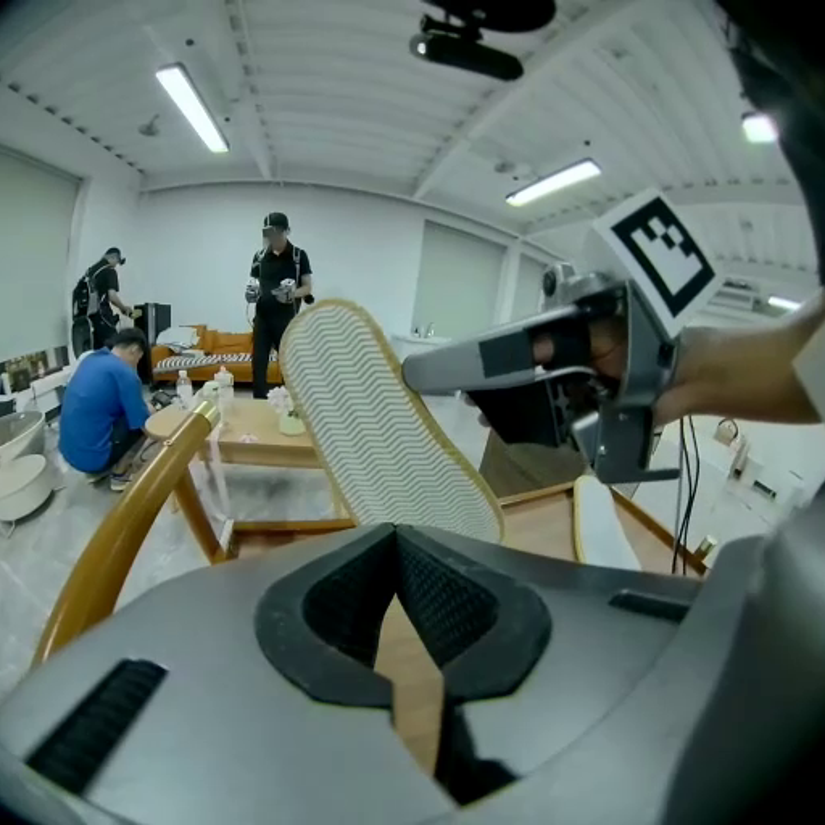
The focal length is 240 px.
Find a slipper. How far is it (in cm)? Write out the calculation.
Pixel: (384, 427)
Edges: (329, 476), (426, 409)
Size in pixels = sqrt((426 - 329)**2 + (476 - 409)**2) = 118 px
True size ~ 7.4 cm
Distance from the camera = focal length * true size / size in pixels = 240 * 7.4 / 118 = 15.1 cm
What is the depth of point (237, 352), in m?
2.671
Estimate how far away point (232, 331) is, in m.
2.784
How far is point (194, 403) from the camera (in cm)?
81.0
